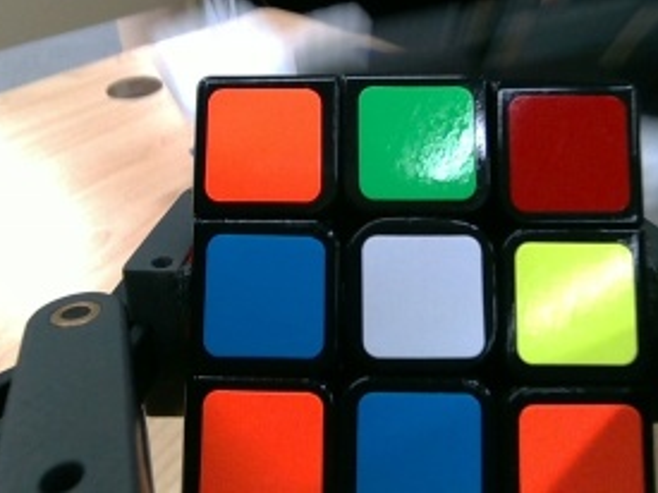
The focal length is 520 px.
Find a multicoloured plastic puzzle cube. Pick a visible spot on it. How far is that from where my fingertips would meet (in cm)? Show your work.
Where the fingertips would meet: pixel (383, 214), depth ≈ 11.2 cm
Multicoloured plastic puzzle cube: pixel (419, 350), depth ≈ 7.2 cm
Forward = object depth − fingertip depth = 7.2 − 11.2 = -4.0 cm
Right of the fingertips ≈ 0.2 cm
Down from the fingertips ≈ 1.8 cm
Distance = √(forward² + right² + down²) = √((-4.0)² + 0.2² + 1.8²) = 4.4 cm
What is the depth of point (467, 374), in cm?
7.2
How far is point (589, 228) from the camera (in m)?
0.070
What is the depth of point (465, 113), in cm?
7.1
